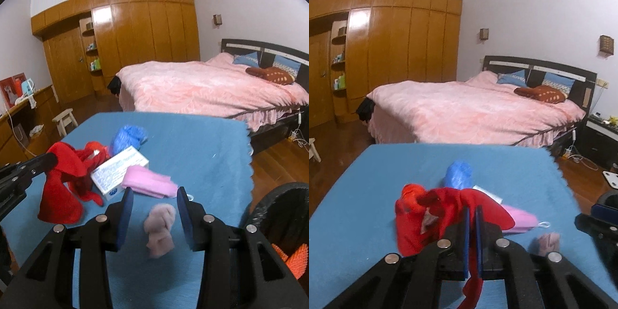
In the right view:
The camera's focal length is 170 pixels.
distance between point (389, 138) and the red cloth at (422, 221) = 97 cm
distance the pink wad at (547, 241) to point (479, 93) = 142 cm
nearer the camera, point (414, 78) or the pink wad at (547, 241) = The pink wad at (547, 241)
lens-to-point (549, 105) distance = 132 cm
depth to the red cloth at (422, 221) = 19 cm
point (409, 195) range from camera = 26 cm
